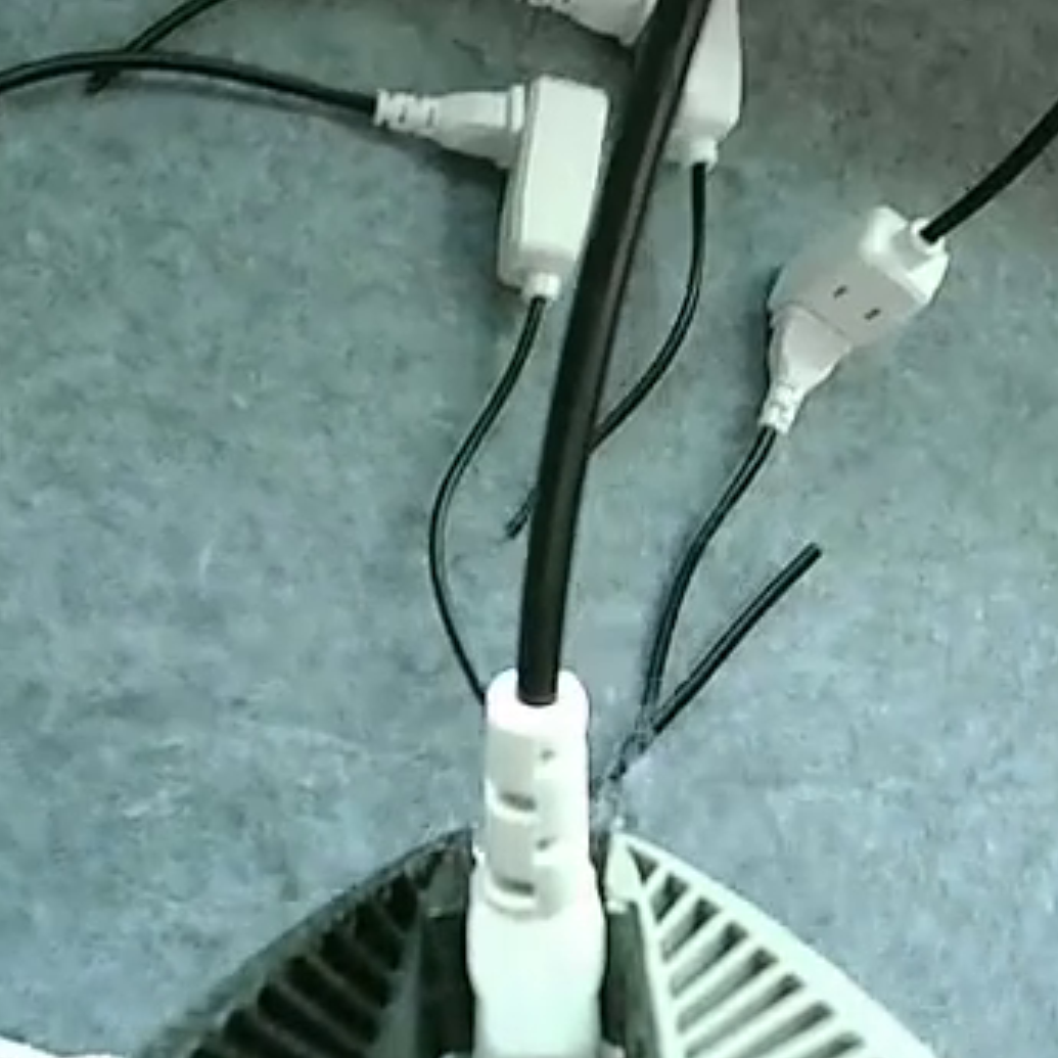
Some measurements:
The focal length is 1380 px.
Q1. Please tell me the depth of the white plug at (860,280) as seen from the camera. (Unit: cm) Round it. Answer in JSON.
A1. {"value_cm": 39}

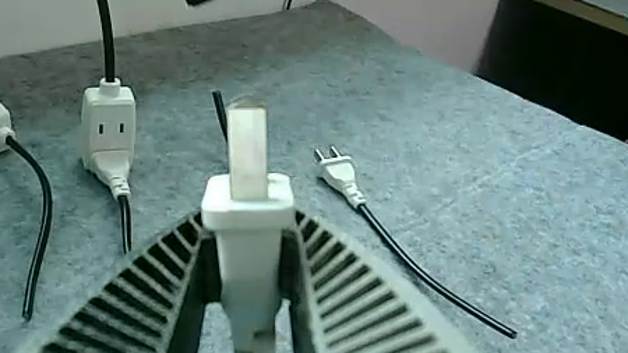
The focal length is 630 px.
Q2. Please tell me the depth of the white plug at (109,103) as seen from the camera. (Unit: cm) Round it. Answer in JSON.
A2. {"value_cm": 36}

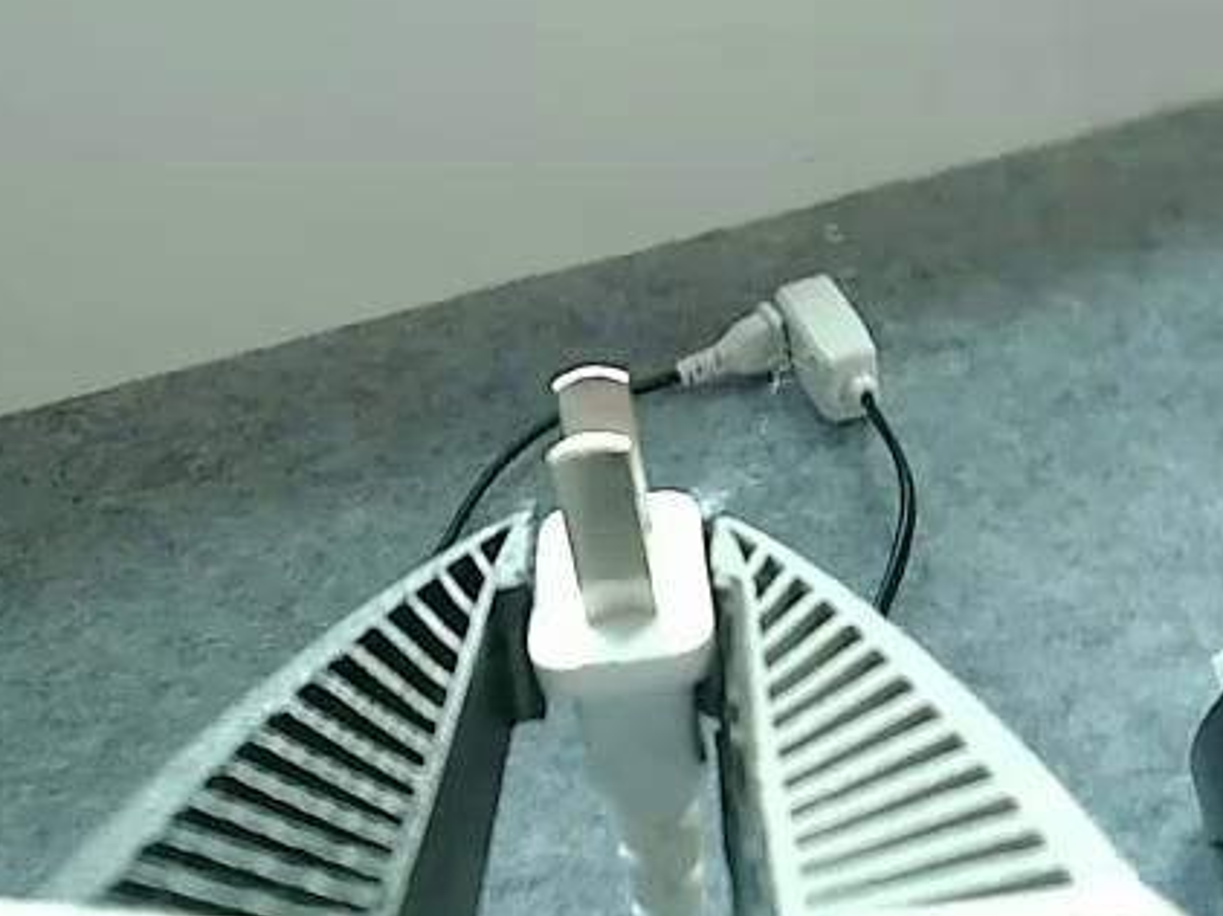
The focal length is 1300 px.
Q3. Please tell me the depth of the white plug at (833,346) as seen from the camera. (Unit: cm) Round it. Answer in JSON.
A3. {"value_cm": 42}

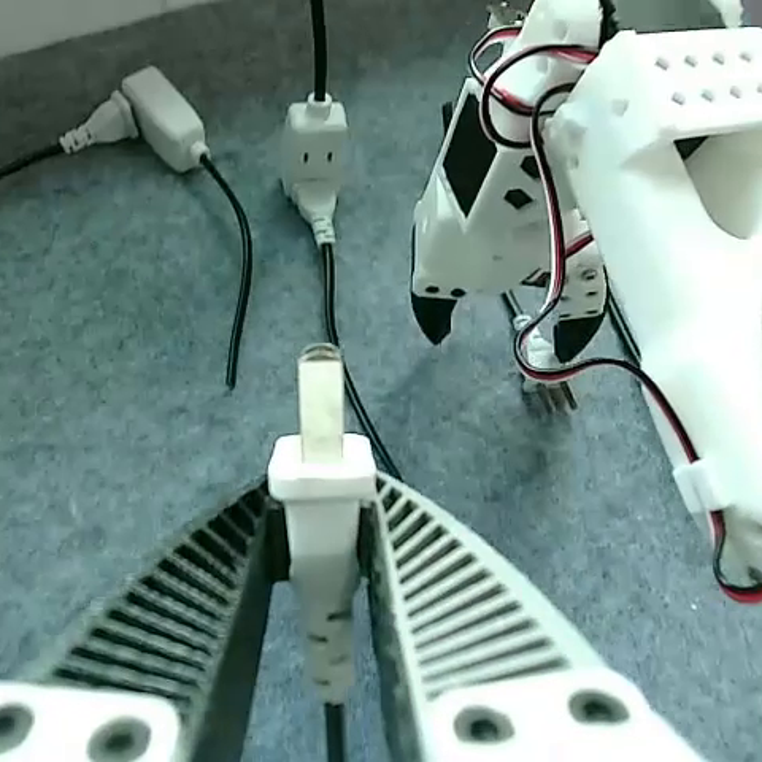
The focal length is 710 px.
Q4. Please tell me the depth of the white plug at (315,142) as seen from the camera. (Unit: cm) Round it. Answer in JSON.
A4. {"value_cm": 35}

